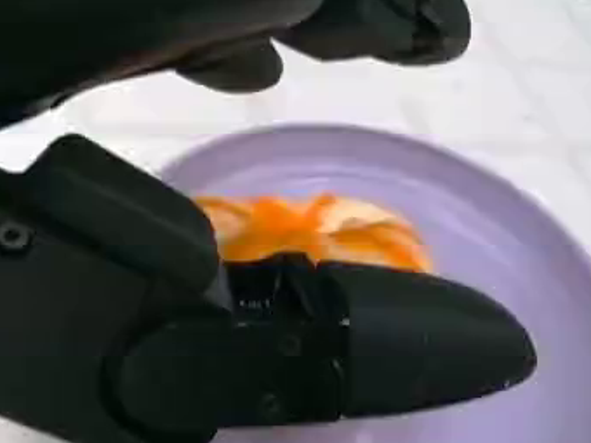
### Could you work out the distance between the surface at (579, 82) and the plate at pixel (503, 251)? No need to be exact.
0.21 metres.

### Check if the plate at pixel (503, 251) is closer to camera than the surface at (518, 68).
Yep.

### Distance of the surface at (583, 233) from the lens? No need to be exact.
0.34 metres.

